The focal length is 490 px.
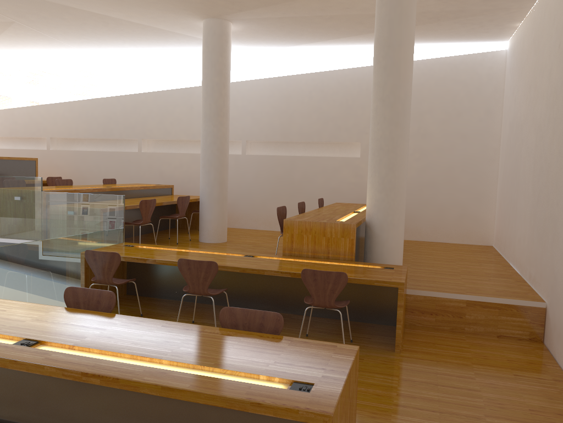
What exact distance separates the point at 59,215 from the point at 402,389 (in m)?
4.40

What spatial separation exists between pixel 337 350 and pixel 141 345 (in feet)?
3.22

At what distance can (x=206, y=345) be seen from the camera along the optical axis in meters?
2.47

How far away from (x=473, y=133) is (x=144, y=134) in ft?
19.9

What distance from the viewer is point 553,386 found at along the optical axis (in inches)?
139

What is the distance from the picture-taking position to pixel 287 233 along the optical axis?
5.11m

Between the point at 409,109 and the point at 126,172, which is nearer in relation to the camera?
the point at 409,109

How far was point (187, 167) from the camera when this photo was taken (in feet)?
30.9

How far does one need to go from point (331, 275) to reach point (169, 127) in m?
6.45

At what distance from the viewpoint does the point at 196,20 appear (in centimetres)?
722

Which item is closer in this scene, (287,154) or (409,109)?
(409,109)

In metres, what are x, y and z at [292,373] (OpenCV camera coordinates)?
(0.05, 0.72, 2.16)

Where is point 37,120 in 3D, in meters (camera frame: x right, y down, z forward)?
(-5.15, -1.91, 10.31)

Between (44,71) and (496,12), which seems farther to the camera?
(44,71)

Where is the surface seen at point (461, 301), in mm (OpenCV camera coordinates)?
(1718, 852, 4651)

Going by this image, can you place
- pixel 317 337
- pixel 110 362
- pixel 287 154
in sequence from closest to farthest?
pixel 110 362
pixel 317 337
pixel 287 154

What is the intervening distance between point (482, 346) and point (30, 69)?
33.7 ft

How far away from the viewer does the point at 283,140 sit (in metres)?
8.82

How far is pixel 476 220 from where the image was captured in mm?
7997

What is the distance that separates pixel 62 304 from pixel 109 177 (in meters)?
5.48

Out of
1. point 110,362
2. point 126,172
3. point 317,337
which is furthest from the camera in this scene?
point 126,172

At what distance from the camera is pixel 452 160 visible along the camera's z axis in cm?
803

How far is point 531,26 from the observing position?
19.3 ft
